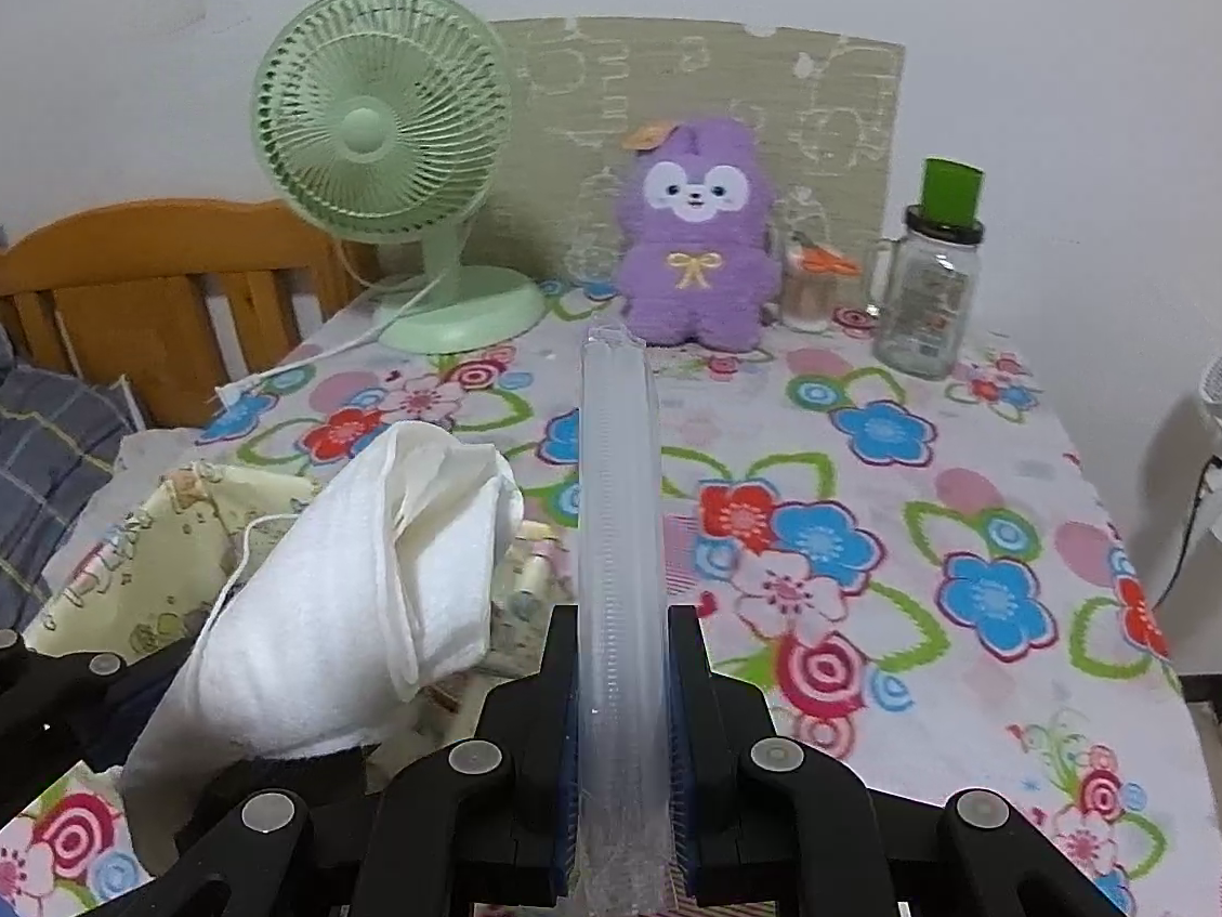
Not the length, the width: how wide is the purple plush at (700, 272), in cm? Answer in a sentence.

The true width of the purple plush at (700, 272) is 12.2 cm.

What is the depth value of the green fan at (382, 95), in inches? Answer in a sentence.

The range from the camera to the green fan at (382, 95) is 15.9 in.

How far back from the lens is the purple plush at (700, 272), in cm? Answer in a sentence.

The range from the camera to the purple plush at (700, 272) is 54.0 cm.

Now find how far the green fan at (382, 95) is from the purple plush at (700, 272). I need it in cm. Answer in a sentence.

The purple plush at (700, 272) and the green fan at (382, 95) sit about 29.2 cm from each other.

